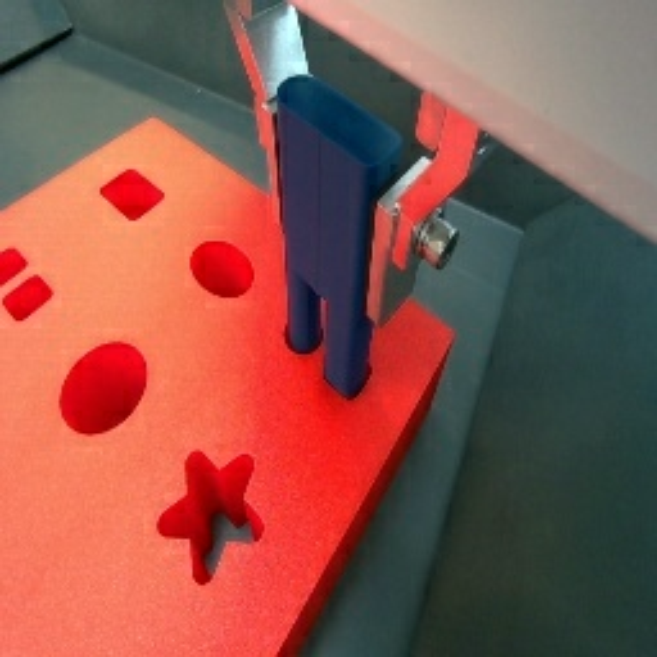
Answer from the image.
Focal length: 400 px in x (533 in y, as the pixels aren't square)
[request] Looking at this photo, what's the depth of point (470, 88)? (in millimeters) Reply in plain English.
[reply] It's roughly 71 millimeters from the lens.
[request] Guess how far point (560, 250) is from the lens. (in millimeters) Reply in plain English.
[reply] That's 250 millimeters.
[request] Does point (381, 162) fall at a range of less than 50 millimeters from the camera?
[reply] no
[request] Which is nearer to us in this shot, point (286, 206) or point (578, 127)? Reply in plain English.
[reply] Point (578, 127) sits closer.
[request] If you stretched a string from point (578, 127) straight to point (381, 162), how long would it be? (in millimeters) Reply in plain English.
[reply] Close to 52 millimeters.
